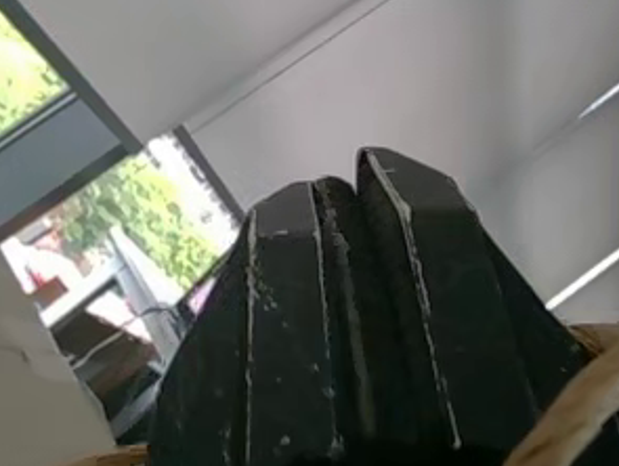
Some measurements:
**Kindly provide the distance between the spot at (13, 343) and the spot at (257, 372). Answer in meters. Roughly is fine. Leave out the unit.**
0.62

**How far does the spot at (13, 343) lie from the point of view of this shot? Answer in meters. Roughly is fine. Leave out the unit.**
0.64

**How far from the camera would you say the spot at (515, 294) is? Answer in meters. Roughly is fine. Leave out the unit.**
0.07

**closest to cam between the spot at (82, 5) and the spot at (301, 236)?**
spot at (301, 236)

